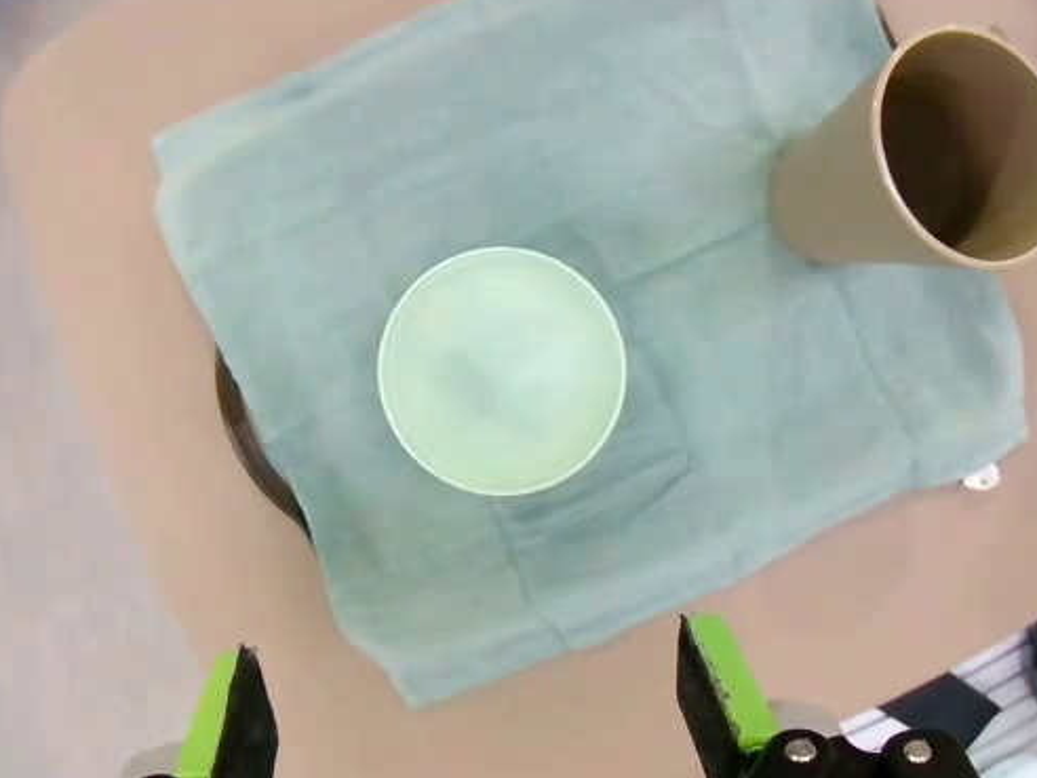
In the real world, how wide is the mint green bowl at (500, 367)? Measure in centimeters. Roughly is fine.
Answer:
12 cm wide.
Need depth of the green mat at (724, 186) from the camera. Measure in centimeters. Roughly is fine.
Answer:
38 cm, roughly.
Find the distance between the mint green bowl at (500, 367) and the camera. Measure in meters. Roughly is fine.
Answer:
Depth: 0.39 m.
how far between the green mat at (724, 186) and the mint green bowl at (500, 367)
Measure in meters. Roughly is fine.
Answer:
Somewhere around 0.15 m.
